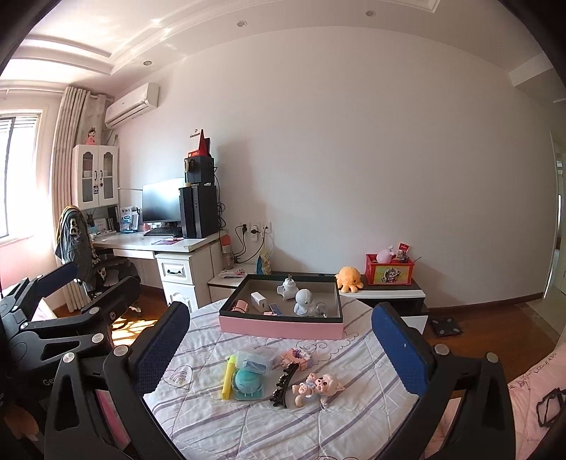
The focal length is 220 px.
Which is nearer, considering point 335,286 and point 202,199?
point 335,286

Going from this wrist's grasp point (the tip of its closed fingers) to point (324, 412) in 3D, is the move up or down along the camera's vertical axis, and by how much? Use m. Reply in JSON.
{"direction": "down", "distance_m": 0.223}

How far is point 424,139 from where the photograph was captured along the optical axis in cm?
127.5

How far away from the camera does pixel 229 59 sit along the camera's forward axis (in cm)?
144.1

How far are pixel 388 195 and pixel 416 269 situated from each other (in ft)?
2.077

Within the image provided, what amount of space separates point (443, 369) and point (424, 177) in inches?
68.76

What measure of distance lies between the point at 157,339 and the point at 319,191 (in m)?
1.569

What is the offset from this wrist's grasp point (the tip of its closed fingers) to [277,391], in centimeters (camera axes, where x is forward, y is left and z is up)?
(16.4, 0.4, -20.4)

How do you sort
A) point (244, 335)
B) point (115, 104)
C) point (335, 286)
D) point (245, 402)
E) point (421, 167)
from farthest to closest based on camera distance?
1. point (115, 104)
2. point (421, 167)
3. point (335, 286)
4. point (244, 335)
5. point (245, 402)

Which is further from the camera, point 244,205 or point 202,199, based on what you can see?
point 244,205

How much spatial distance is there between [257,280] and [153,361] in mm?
628

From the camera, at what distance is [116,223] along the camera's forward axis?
80.10 inches

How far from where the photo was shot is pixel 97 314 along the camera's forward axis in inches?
3.31

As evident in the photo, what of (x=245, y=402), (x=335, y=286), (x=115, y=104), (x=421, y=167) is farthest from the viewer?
(x=115, y=104)

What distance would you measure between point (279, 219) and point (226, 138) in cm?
80.6

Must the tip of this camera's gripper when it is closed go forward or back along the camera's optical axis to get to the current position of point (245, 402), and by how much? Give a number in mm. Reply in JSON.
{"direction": "forward", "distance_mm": 152}

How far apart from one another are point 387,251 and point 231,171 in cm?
132.5

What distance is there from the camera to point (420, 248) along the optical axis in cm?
145.3

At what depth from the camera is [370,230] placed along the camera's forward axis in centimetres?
152.3

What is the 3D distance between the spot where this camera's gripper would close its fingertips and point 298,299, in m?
0.422

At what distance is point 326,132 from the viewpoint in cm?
144.6

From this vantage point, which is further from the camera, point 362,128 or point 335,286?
point 362,128

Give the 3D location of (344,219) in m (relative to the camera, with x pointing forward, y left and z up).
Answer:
(1.550, -0.479, 0.167)

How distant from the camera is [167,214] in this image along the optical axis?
5.524 feet

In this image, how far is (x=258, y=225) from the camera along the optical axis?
169.9 centimetres

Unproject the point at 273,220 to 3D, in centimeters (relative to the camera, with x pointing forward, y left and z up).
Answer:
(166.6, 4.1, 16.8)

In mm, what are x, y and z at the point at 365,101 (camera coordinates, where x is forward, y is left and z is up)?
(1322, -661, 1085)
